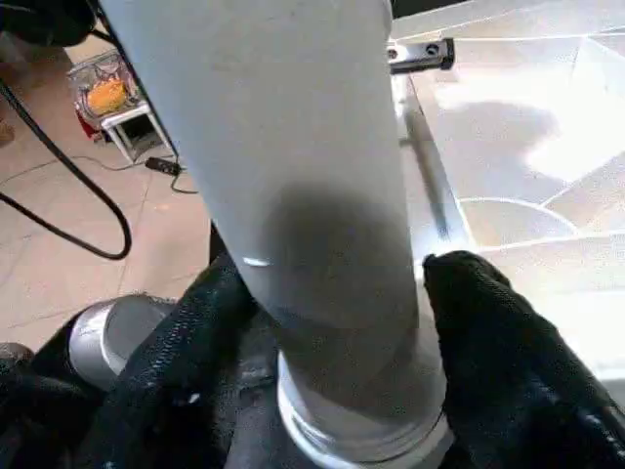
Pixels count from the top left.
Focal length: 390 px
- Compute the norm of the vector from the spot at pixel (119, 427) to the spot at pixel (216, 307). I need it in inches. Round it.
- 1 inch
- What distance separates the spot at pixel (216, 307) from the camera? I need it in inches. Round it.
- 3 inches
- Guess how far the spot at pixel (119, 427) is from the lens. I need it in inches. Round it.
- 2 inches
